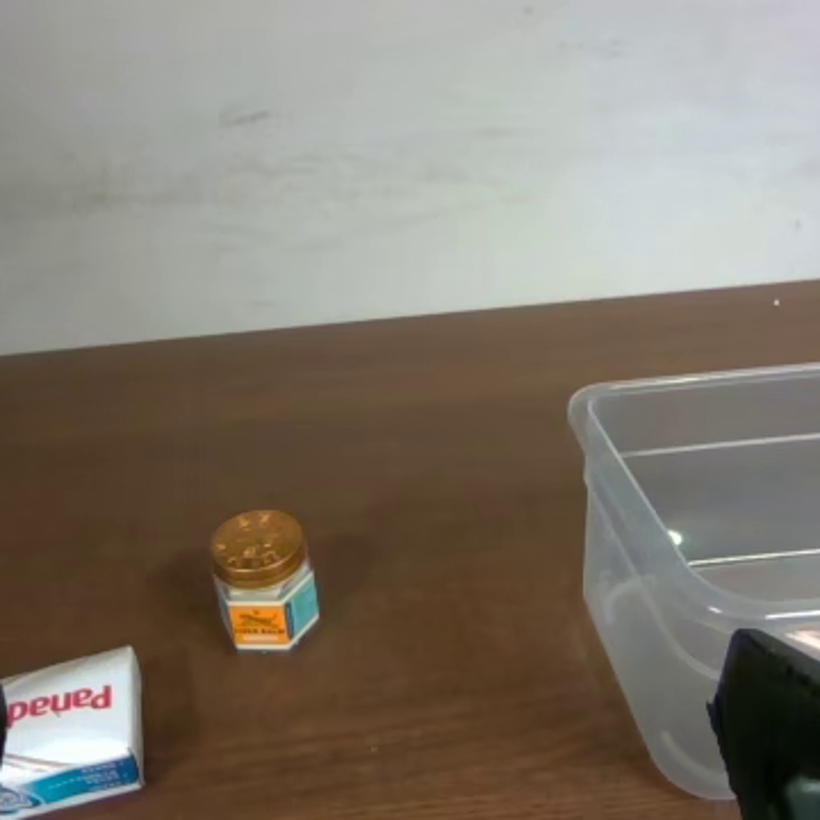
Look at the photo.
width of the jar at (260, 547) (inches) = 1.5
the jar at (260, 547) longest visible dimension (inches) = 2.3
